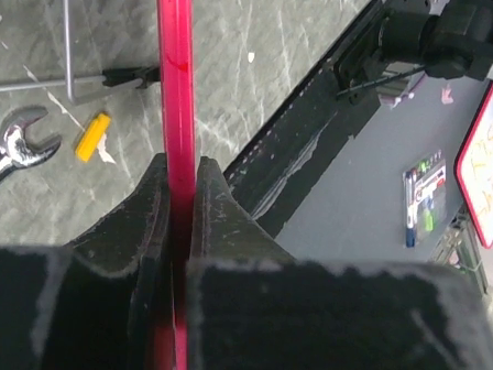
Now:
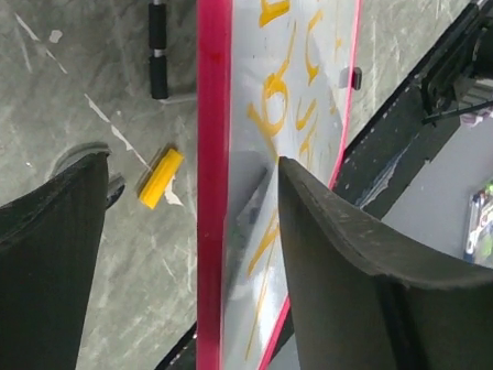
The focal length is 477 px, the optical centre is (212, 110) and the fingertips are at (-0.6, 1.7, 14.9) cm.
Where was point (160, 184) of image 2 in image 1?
[92, 142]
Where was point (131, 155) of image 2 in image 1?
[66, 118]
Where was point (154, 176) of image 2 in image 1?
[87, 136]
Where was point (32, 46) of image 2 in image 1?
out of view
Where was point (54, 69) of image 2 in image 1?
out of view
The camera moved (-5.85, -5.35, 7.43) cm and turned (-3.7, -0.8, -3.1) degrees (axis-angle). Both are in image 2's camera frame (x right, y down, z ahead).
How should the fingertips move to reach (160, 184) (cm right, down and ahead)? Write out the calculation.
Match in image 1: (92, 142)
Lens distortion: small
Without the rotation = (92, 142) rotated by (3.7, 0.8, 3.1) degrees = (99, 105)
Disparity in y = 105 - 184 = -79 px
Pixels from centre = 105 - 110 = -5 px
Depth = (focal length * move down - pixels from centre * move ahead) / disparity = (477 * (-5.35) - (-5) * 7.43) / (-79) = (-2551.95 - (-37.15)) / (-79) = -2514.8 / (-79) = 31.8 cm
Right of the camera = (x - centre x) * depth / focal length = (160 - 212) * 31.8 / 477 = -3.5 cm
Down from the camera = (y - centre y) * depth / focal length = (184 - 110) * 31.8 / 477 = 4.9 cm
Offset = (right, down, depth) - fingertips = (-3.5, 4.9, 31.8) - (-0.6, 1.7, 14.9) = (-2.9, 3.2, 16.9) cm
Is that point where the fingertips would close? no
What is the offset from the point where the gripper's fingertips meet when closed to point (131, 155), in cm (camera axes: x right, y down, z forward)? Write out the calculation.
Match in image 1: (66, 118)
Lens distortion: small
Without the rotation = (66, 118) rotated by (3.7, 0.8, 3.1) degrees = (74, 80)
Disparity in y = 80 - 155 = -75 px
Pixels from centre = 80 - 110 = -30 px
Depth = (focal length * move down - pixels from centre * move ahead) / disparity = (477 * (-5.35) - (-30) * 7.43) / (-75) = (-2551.95 - (-222.9)) / (-75) = -2329.05 / (-75) = 31.1 cm
Right of the camera = (x - centre x) * depth / focal length = (131 - 212) * 31.1 / 477 = -5.3 cm
Down from the camera = (y - centre y) * depth / focal length = (155 - 110) * 31.1 / 477 = 2.9 cm
Offset = (right, down, depth) - fingertips = (-5.3, 2.9, 31.1) - (-0.6, 1.7, 14.9) = (-4.7, 1.2, 16.2) cm
Is that point where the fingertips would close? no
